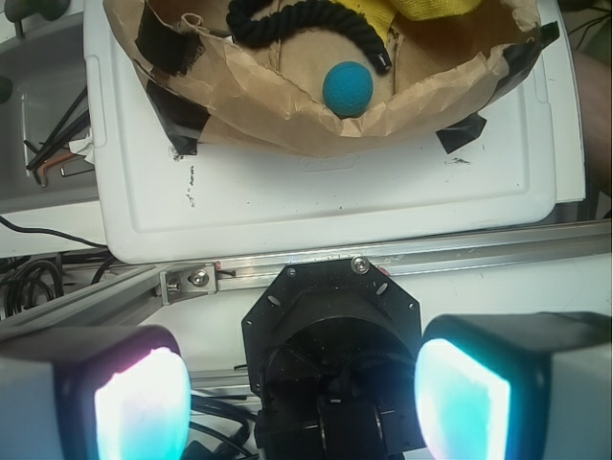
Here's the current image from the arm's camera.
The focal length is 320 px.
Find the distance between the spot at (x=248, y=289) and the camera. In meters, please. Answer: 0.269
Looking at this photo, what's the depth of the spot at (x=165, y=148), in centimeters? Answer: 27.4
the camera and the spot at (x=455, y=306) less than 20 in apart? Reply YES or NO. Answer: YES
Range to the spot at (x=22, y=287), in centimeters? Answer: 27.0
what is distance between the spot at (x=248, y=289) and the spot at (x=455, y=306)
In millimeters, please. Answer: 178
